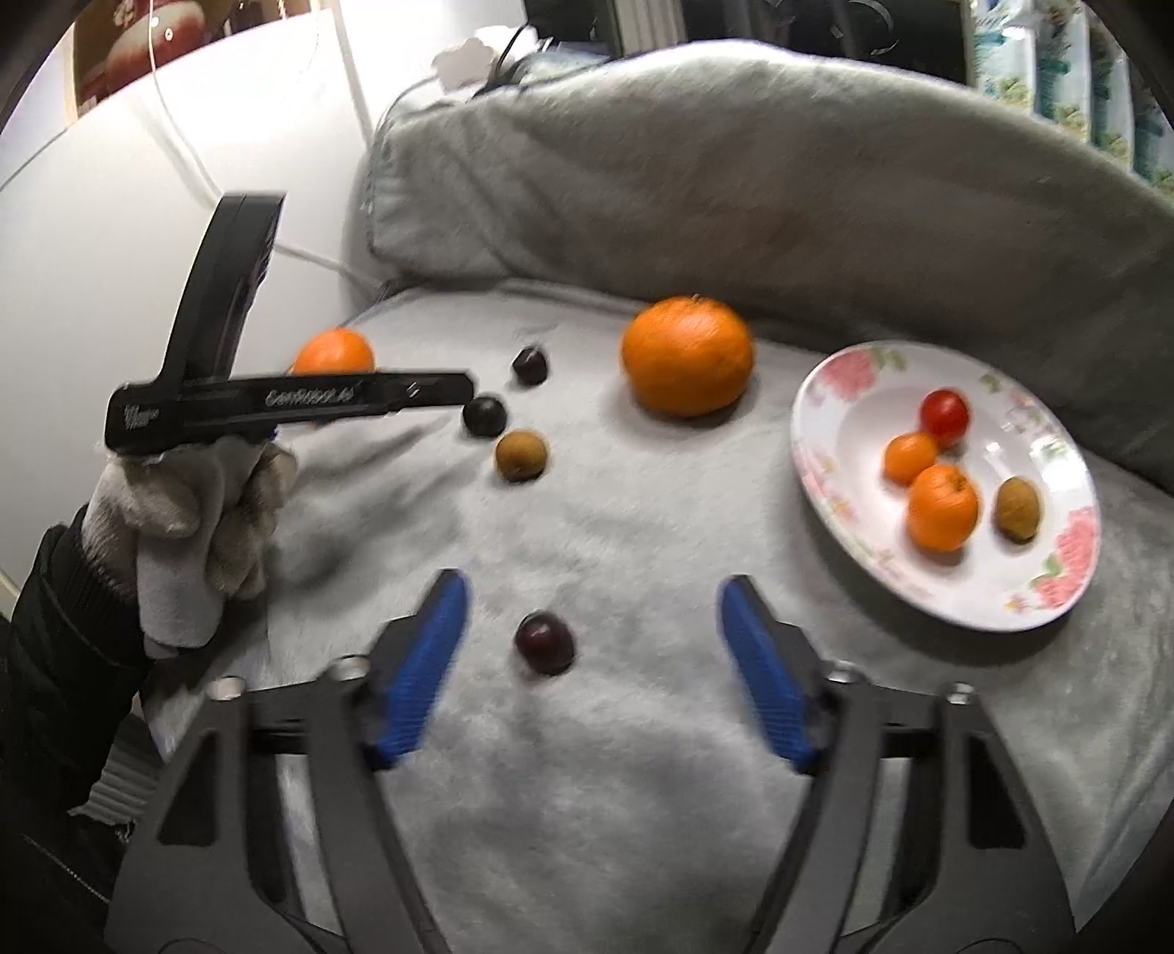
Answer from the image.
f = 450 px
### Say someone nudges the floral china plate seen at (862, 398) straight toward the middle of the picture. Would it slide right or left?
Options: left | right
left

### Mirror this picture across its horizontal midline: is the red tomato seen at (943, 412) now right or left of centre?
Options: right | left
right

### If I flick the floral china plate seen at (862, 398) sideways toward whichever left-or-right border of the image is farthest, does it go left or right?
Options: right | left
left

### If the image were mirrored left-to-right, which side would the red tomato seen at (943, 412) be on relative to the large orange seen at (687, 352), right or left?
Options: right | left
left

